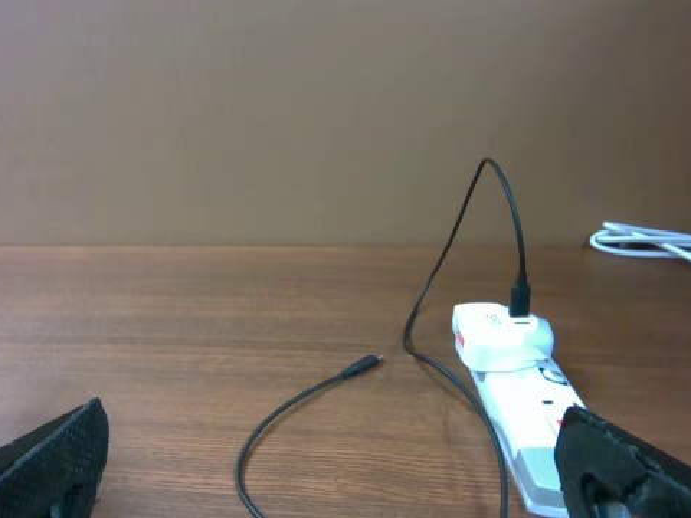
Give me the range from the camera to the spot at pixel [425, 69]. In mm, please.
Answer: 534mm
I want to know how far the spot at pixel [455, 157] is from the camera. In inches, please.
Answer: 22.8in
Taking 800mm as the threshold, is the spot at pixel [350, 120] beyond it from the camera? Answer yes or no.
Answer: no
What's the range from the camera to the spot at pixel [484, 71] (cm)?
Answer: 53.4cm
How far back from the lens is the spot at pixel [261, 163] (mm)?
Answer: 589mm
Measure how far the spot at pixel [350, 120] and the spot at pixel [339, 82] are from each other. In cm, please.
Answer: 4.5cm
